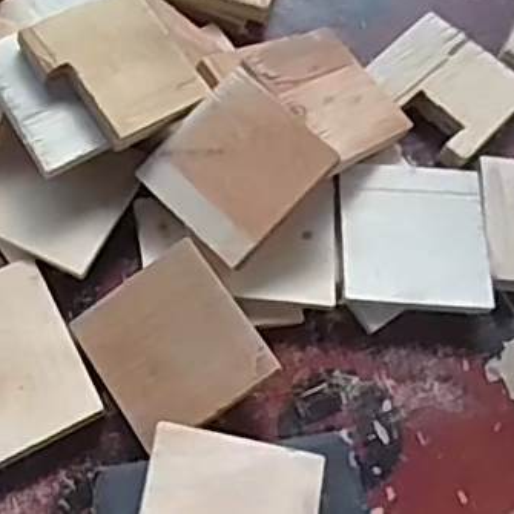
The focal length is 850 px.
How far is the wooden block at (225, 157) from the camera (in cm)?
50.2
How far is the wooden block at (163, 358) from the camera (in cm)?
47.5
